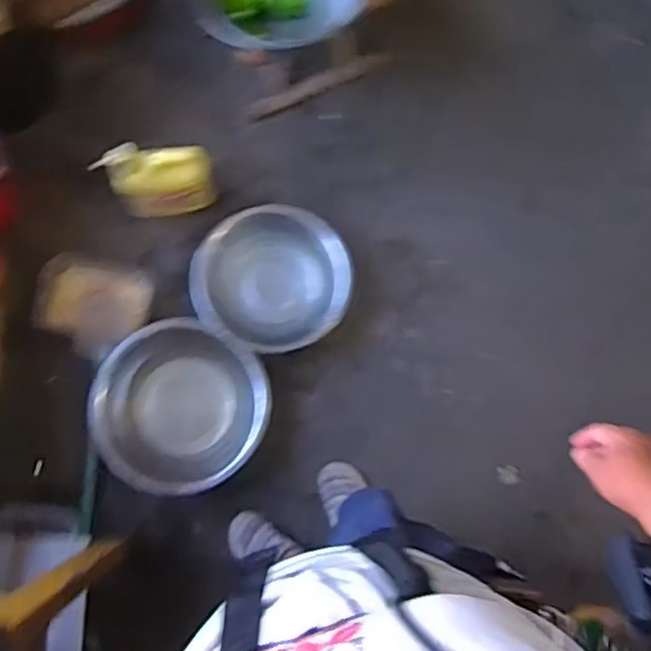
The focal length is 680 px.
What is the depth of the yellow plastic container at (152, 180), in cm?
121.7
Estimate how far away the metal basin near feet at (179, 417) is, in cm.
129.6
